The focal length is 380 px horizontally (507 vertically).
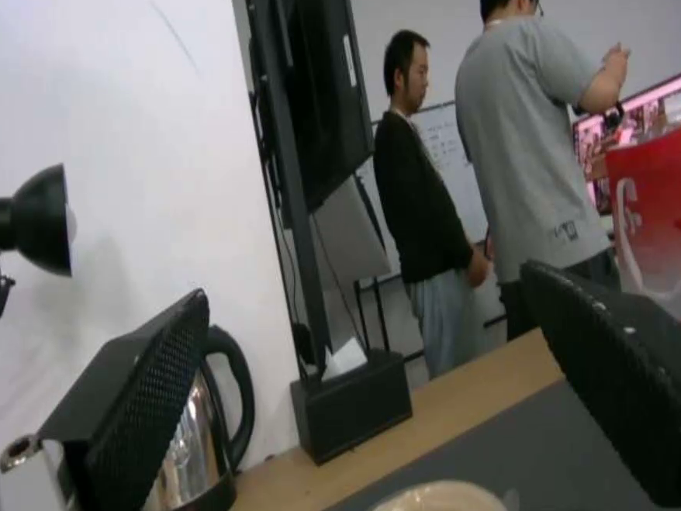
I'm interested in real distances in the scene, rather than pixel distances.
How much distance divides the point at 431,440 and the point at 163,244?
56.1 cm

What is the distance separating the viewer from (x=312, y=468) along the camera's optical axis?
0.657 m

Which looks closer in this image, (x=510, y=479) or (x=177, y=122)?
(x=510, y=479)

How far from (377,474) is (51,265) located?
1.688 ft

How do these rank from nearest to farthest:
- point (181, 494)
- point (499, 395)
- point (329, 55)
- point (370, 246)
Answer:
point (181, 494) < point (499, 395) < point (329, 55) < point (370, 246)

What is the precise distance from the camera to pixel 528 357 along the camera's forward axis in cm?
82.8

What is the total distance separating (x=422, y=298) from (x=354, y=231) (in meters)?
0.407

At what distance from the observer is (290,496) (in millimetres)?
593

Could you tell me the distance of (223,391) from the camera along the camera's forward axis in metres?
0.707

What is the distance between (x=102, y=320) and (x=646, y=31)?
4802 mm

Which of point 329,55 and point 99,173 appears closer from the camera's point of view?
point 99,173

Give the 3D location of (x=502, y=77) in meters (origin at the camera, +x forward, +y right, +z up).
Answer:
(1.211, 0.525, 0.429)

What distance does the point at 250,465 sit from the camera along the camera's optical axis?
28.99 inches

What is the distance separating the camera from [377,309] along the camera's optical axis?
273.1 cm

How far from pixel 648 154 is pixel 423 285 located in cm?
125.3

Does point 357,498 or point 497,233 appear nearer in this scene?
point 357,498

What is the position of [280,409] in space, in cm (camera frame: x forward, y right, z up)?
(76.6, -12.3, -23.8)

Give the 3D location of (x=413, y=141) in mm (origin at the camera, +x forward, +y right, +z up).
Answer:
(1765, 342, 399)

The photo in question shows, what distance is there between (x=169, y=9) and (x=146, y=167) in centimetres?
24.9

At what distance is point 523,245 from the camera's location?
47.77 inches

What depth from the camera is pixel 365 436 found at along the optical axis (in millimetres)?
697

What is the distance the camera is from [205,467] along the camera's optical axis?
603 mm

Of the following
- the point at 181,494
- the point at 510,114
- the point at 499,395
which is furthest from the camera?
the point at 510,114
